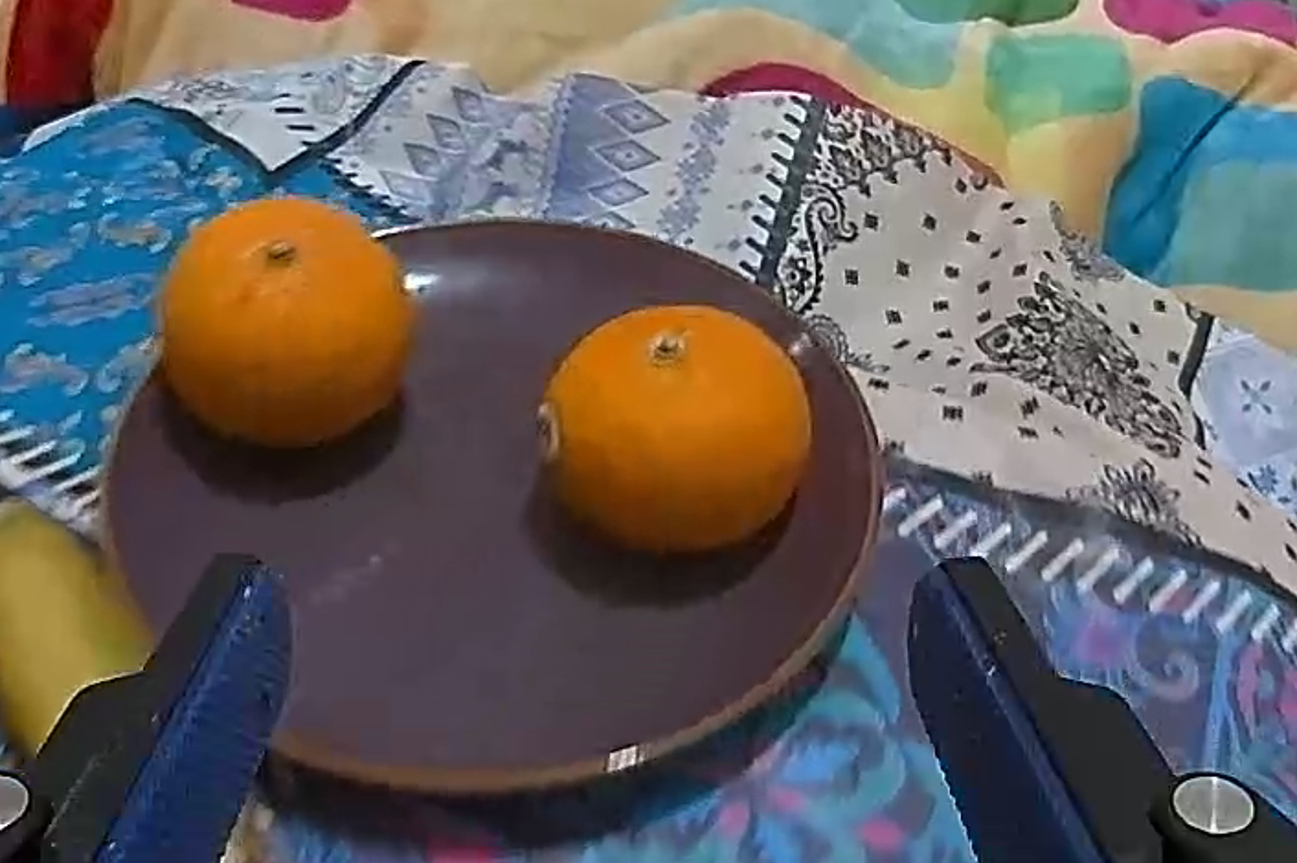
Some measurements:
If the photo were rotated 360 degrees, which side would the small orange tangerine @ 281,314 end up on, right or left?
left
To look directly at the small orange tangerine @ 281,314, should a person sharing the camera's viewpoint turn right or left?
left
